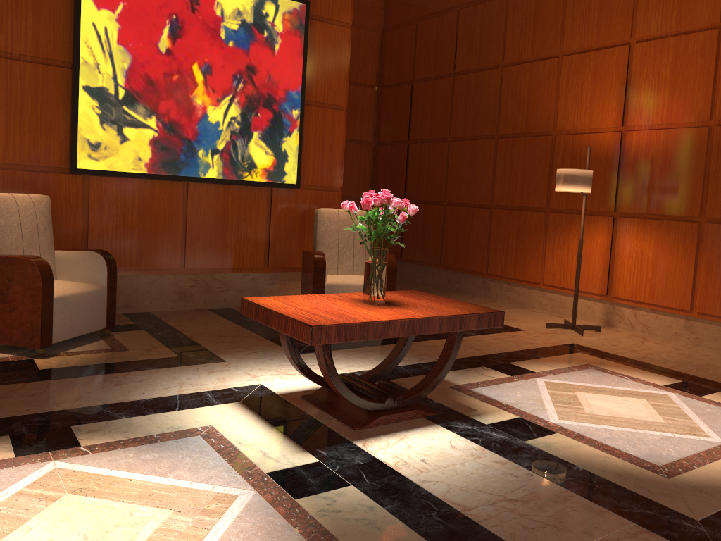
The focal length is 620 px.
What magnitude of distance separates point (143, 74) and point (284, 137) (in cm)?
134

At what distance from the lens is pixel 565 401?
3.55 m

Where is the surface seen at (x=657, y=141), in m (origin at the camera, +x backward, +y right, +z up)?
(-5.56, 2.65, 0.93)

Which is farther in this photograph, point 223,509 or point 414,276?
point 414,276

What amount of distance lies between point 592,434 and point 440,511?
47.0 inches

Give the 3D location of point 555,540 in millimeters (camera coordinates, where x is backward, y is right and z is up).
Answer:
(-2046, 641, -967)

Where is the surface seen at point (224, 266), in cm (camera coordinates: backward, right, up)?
(-563, -123, -19)

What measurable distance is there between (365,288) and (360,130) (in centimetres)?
600

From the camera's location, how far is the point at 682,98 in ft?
17.6

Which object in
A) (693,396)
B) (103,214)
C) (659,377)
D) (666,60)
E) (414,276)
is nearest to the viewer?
(693,396)

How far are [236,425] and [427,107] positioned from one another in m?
6.06

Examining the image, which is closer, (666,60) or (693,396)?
(693,396)

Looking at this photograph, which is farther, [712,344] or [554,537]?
[712,344]

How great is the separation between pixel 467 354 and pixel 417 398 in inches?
55.9

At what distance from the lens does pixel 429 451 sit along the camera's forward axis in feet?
8.88

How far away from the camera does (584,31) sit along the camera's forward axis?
20.3ft

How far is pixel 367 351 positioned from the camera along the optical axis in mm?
4401

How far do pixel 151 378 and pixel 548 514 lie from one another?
2.25 m

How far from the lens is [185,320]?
508cm

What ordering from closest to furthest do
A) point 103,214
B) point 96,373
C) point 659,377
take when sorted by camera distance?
point 96,373, point 659,377, point 103,214

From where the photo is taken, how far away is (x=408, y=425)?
9.86 feet

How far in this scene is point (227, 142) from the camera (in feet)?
17.9

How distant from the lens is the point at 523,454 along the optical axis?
8.99 feet
